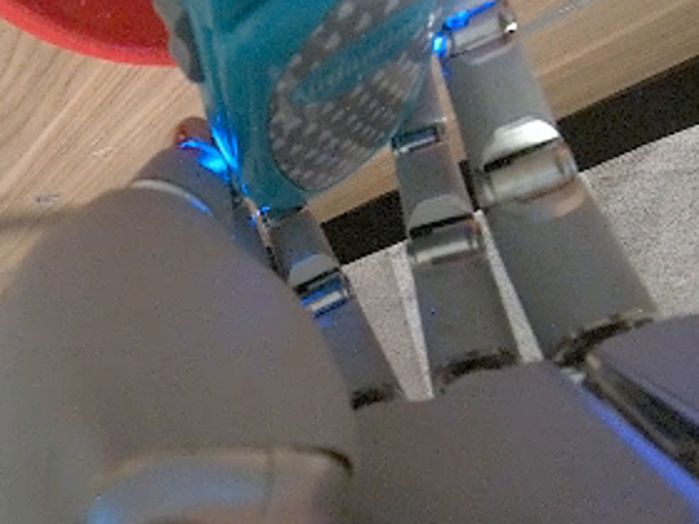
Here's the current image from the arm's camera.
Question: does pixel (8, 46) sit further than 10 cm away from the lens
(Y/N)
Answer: Y

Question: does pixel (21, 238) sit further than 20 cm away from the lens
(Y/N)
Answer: Y

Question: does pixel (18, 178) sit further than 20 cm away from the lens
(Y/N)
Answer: Y

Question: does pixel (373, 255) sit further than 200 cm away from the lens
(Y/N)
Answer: N

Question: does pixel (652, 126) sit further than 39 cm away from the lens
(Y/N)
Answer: Y

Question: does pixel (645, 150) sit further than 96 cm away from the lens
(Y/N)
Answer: N

